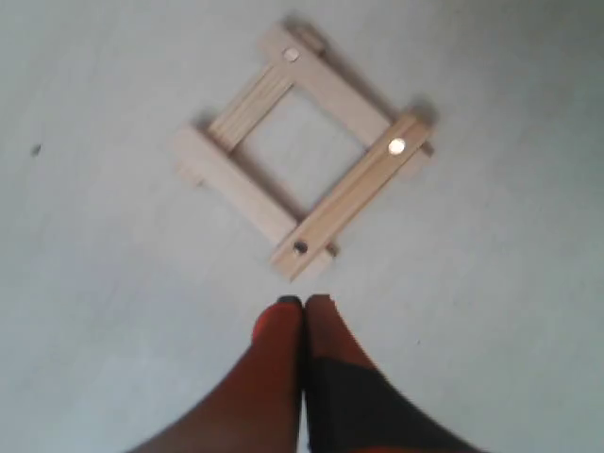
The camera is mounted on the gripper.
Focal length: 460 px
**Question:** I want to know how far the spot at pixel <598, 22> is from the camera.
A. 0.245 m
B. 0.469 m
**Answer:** A.

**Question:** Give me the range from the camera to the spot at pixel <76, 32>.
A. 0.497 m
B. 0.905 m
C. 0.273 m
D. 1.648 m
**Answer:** C.

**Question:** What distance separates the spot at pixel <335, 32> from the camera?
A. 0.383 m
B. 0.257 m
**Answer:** B.

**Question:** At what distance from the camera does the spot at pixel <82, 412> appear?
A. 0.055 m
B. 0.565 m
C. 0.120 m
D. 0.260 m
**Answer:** D.

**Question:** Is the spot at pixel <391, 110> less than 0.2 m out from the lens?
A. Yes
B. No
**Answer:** B.

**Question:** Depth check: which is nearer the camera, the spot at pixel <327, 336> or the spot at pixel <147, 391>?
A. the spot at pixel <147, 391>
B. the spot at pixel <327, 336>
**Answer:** B.

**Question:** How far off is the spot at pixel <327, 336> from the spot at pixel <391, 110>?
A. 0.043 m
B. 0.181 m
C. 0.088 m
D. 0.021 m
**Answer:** B.

